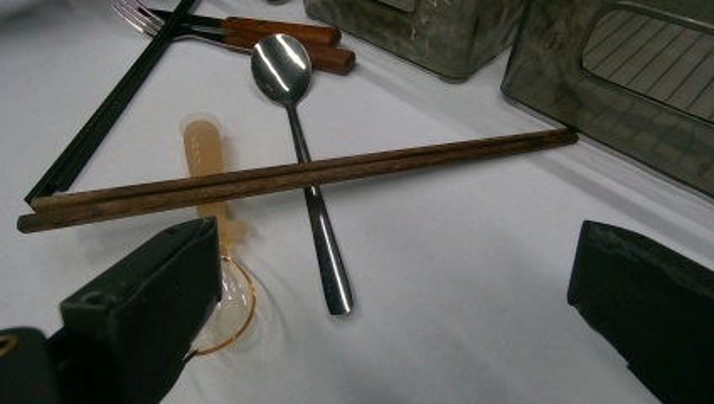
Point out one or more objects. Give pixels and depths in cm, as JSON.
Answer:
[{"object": "translucent amber spoon", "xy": [206, 159], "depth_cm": 17.9}, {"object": "metal spoon", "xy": [312, 194], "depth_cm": 17.1}]

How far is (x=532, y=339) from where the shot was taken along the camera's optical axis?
0.13 meters

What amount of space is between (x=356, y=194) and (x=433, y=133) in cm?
5.6

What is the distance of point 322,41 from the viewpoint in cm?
23.7

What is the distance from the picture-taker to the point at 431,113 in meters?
0.20

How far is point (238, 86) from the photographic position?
0.23 m

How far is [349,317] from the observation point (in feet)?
0.45

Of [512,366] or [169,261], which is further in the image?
[512,366]

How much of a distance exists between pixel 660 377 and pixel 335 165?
4.97 inches

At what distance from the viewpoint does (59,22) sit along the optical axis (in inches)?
12.30

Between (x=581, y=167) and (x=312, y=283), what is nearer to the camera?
(x=312, y=283)

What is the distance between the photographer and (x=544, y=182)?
0.551ft

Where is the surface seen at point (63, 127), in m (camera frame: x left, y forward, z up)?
(0.179, 0.222, 0.046)

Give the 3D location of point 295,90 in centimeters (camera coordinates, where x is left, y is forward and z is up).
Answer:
(3.6, 21.7, 6.7)

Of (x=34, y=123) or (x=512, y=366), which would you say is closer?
(x=512, y=366)

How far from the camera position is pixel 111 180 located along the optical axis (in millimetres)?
189

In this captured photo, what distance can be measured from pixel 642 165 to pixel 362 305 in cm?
14.5

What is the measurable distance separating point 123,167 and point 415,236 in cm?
15.8
